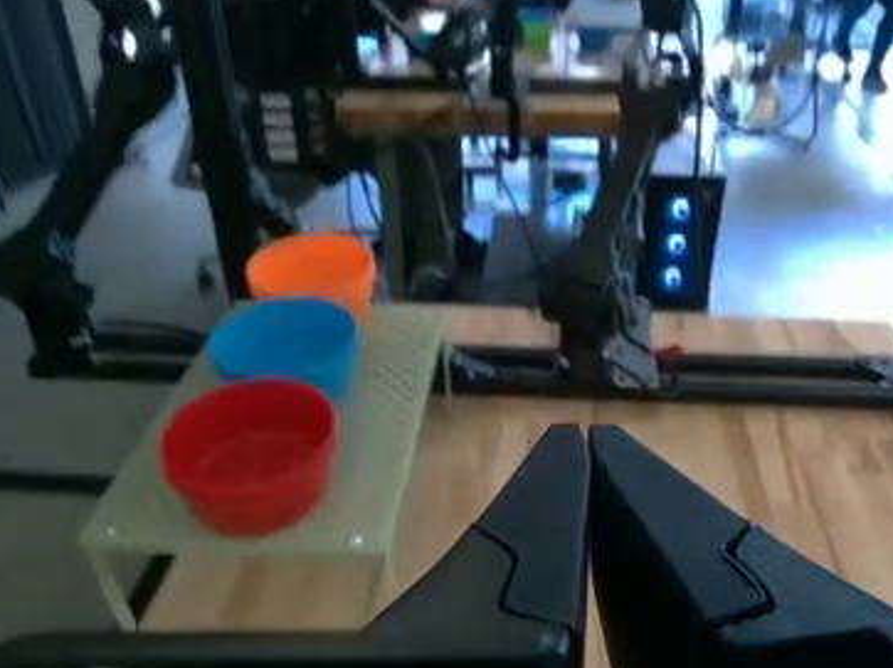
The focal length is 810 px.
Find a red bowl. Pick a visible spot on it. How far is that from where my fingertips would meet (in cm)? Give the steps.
Where the fingertips would meet: at (603, 469), depth ≈ 10.9 cm
Red bowl: at (252, 435), depth ≈ 61.3 cm
Forward = object depth - fingertip depth = 61.3 - 10.9 = 50.4 cm
Right of the fingertips ≈ -21.8 cm
Down from the fingertips ≈ 6.0 cm
Total distance = √(forward² + right² + down²) = √(50.4² + (-21.8)² + 6.0²) = 55.2 cm
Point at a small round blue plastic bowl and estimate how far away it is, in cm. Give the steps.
Position in the image: (287, 336)
Edges: (215, 329), (355, 355)
Size in pixels = √((355 - 215)² + (355 - 329)²) = 142 px
Real size ≈ 12.1 cm
Depth = focal length × real size / size in pixels = 810 × 12.1 / 142 = 69.0 cm
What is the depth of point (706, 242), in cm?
248.6
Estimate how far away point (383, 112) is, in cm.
179.7
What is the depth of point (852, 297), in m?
2.763
